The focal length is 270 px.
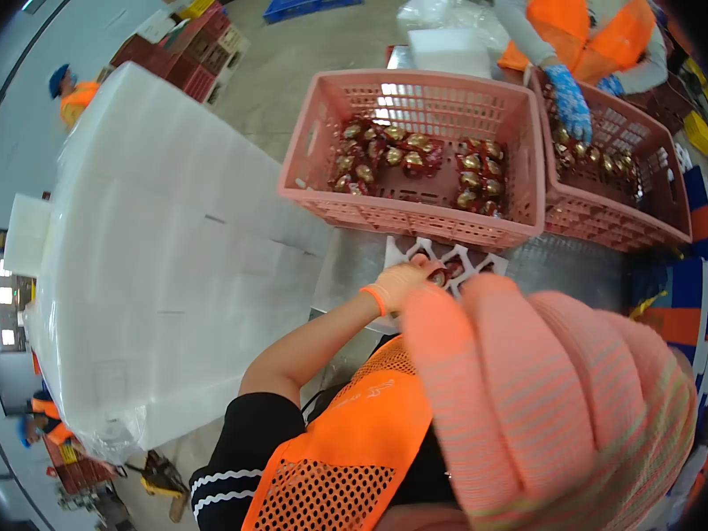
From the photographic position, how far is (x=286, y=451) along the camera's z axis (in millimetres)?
189

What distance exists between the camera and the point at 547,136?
0.357 metres

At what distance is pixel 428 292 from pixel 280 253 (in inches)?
23.17

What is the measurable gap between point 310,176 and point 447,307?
1.239ft

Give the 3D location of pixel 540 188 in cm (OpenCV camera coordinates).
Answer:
(30.2, -12.6, 35.0)

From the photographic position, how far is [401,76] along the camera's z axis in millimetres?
460

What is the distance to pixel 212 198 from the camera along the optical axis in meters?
0.554

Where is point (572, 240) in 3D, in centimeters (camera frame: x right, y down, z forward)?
(55.3, -6.8, 52.2)

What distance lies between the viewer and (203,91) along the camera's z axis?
1.817 m

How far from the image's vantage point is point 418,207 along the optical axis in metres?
0.451

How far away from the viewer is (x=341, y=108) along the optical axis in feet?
1.960

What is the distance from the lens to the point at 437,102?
738 mm

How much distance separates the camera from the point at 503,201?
553 mm

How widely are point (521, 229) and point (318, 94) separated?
476mm

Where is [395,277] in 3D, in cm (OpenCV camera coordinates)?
(7.2, 2.0, 47.1)
